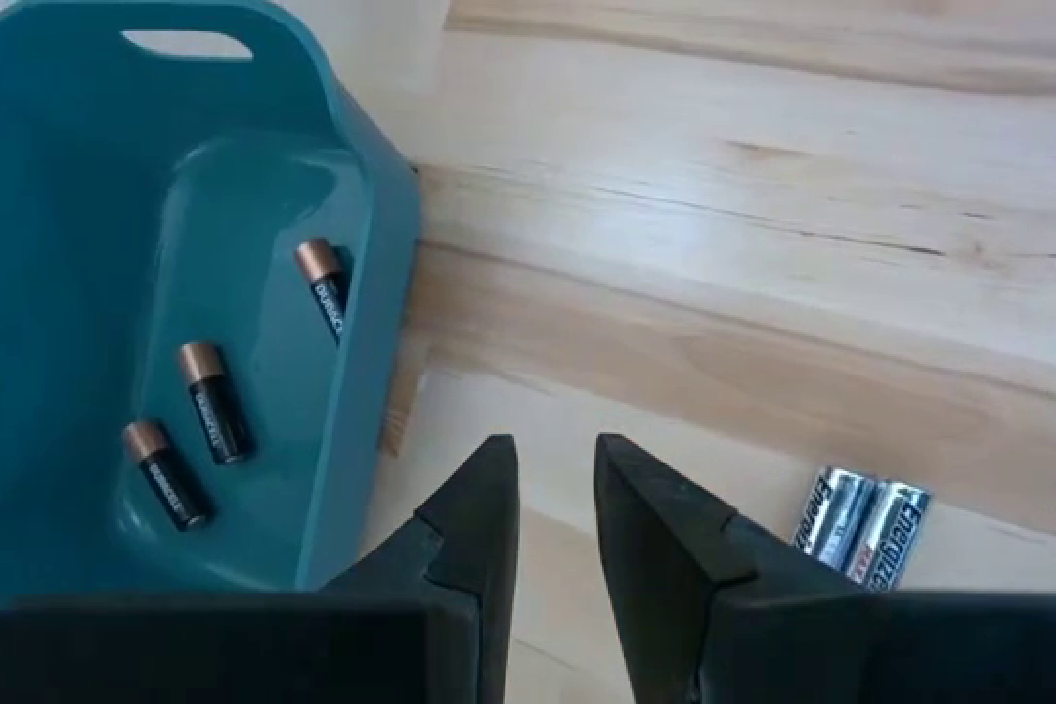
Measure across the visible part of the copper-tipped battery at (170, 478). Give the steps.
Actual span ≈ 5.0 cm
Edge pixels: (133, 422), (200, 525)
Apparent span = √((200 − 133)² + (525 − 422)²) = 123 px
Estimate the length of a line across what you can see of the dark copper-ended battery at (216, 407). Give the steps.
Actual span ≈ 4.9 cm
Edge pixels: (194, 343), (236, 461)
Apparent span = √((236 − 194)² + (461 − 343)²) = 125 px
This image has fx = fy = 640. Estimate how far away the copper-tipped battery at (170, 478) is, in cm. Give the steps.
Distance from the camera = focal length × actual span / apparent span = 640 × 5.0 / 123 = 26.0 cm
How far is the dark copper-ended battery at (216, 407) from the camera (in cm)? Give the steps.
Distance from the camera = focal length × actual span / apparent span = 640 × 4.9 / 125 = 25.1 cm
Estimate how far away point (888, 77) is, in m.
0.182
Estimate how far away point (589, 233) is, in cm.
21.1
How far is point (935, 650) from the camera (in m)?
0.036
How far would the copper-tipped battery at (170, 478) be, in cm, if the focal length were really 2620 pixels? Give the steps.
Distance from the camera = focal length × actual span / apparent span = 2620 × 5.0 / 123 = 106.5 cm
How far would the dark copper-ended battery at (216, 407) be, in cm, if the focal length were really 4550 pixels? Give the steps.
Distance from the camera = focal length × actual span / apparent span = 4550 × 4.9 / 125 = 178.4 cm
